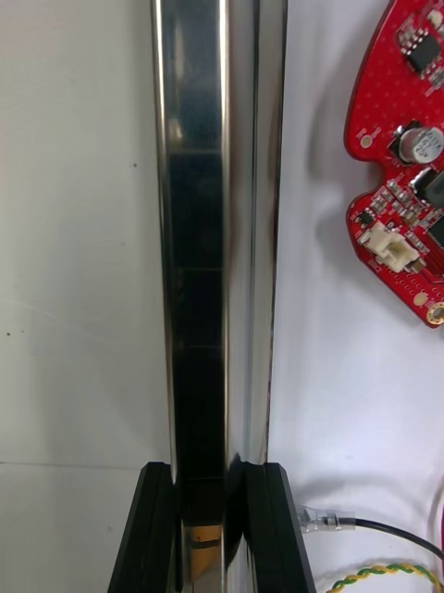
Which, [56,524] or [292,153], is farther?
[56,524]

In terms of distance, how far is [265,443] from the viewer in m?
0.108

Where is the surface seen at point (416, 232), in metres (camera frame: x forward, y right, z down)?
(0.078, 0.044, -0.014)

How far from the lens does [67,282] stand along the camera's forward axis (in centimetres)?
9.9

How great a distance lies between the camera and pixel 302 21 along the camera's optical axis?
76 mm

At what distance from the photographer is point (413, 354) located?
0.098 metres

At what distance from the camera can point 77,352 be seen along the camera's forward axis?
4.14 inches

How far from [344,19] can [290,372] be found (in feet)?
0.274

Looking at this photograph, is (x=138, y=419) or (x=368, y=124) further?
(x=138, y=419)

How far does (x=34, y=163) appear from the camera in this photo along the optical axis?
0.295ft

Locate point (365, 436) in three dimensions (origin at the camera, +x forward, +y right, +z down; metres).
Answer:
(0.106, 0.044, 0.041)

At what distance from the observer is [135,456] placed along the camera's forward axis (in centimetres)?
11.5

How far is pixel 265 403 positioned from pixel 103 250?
0.202ft

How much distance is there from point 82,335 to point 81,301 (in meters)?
0.010

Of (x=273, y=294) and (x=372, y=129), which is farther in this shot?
(x=273, y=294)

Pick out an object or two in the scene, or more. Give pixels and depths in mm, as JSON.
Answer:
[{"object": "circuit board", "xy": [402, 185], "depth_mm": 75}]

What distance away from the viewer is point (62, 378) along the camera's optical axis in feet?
0.356

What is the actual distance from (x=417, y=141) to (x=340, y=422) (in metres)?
0.075
